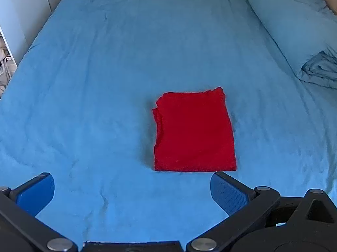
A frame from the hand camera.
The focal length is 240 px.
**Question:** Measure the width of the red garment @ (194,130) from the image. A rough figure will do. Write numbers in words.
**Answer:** two hundred thirty-four millimetres

